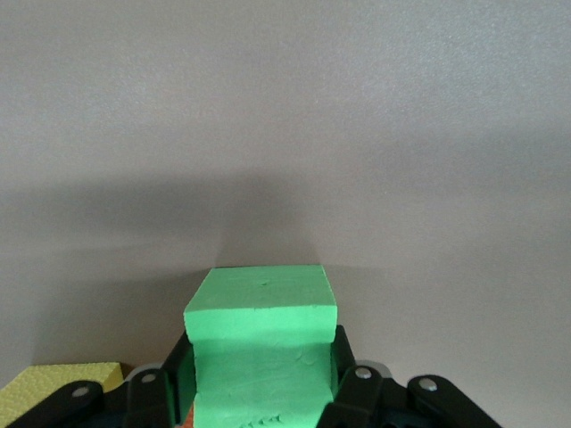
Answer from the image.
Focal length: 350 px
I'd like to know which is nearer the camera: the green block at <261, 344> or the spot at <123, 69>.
The green block at <261, 344>
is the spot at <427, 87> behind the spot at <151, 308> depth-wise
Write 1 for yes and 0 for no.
0
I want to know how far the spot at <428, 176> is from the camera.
6.9 inches
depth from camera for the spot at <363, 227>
7.2 inches
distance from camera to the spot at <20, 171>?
7.3 inches
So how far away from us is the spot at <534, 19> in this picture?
6.1 inches
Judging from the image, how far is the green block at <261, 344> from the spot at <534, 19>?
7.4 inches
